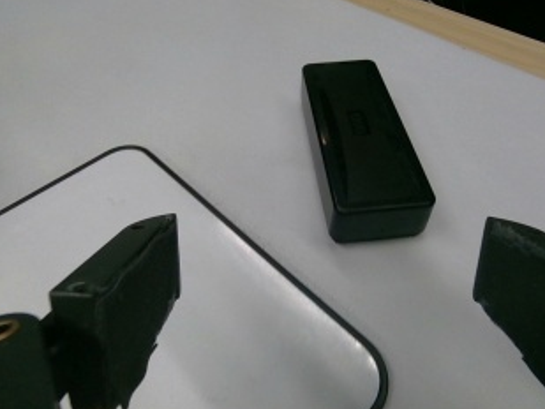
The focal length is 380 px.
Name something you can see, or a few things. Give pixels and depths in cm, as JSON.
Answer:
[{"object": "box", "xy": [365, 150], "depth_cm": 19.7}]

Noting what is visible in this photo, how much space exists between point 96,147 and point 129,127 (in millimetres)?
25

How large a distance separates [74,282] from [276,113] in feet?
0.69

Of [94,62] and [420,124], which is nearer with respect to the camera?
[420,124]

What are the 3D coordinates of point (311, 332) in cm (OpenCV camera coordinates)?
(1.7, 5.5, 16.4)

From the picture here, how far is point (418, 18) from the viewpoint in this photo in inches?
13.91

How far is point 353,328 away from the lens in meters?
0.16

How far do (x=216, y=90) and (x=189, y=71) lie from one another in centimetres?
3.6

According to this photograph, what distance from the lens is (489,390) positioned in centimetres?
14.8

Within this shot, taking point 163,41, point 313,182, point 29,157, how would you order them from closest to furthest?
point 313,182 → point 29,157 → point 163,41

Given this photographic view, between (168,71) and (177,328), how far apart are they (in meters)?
0.21

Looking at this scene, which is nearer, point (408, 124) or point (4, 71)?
point (408, 124)

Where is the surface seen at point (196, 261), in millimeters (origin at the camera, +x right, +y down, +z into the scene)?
(-37, 28, 189)

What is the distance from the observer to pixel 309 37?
32.0 cm

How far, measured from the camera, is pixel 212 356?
160mm

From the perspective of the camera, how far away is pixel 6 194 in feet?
0.75

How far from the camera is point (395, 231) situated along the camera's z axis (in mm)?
188

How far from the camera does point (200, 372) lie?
0.16 metres
